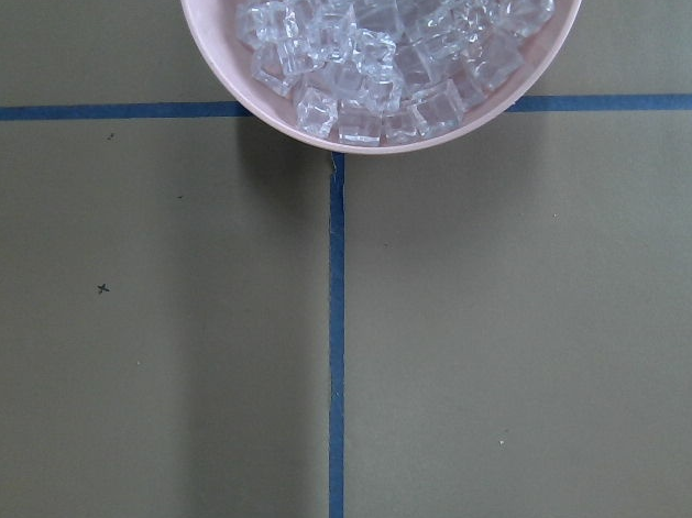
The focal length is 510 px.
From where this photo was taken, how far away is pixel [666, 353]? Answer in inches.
13.3
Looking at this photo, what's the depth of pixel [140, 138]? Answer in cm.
35.9
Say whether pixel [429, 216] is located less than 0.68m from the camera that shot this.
Yes
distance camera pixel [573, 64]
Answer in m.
0.336
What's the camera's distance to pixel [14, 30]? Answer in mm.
363
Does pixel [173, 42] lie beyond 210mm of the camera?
Yes
